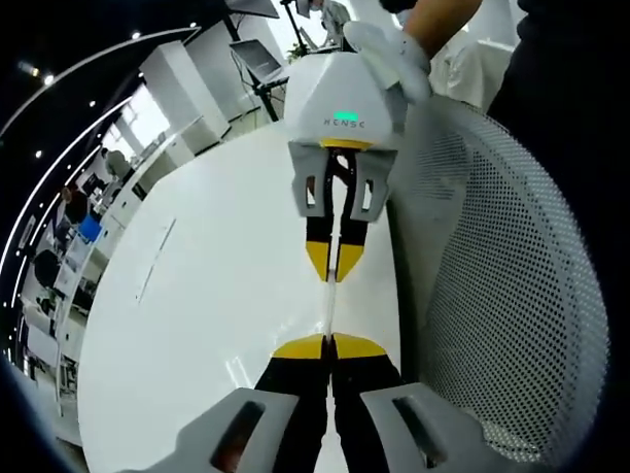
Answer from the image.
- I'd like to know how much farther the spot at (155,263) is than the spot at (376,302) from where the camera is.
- 24.0 centimetres
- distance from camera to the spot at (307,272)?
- 29.2 centimetres
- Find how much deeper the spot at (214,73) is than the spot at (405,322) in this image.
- 342.4 centimetres
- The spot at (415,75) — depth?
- 8.1 centimetres
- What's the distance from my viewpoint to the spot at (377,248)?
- 27.5 centimetres
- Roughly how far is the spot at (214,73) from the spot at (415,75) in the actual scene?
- 568.1 centimetres
